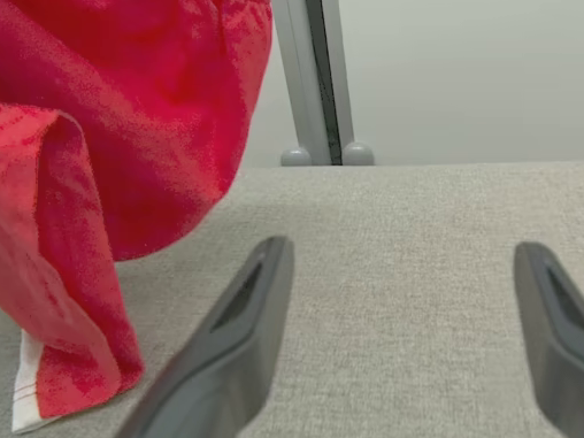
Prompt: Order the surface at (47, 432) and the surface at (582, 86) by distance to the camera: which is closest?
Response: surface at (47, 432)

Prompt: Which of the surface at (4, 436) and the surface at (5, 167) is the camera farther from?
Response: surface at (4, 436)

Prompt: which is deeper the surface at (130, 287) or the surface at (185, 366)
Response: surface at (130, 287)

Prompt: If I'm looking through this camera, how far away is the surface at (474, 333), in millimeters? Just the number.
Response: 222

Prompt: Calculate the distance from the surface at (5, 167) to the surface at (474, 333). [millimeters] Just the number.
Response: 170

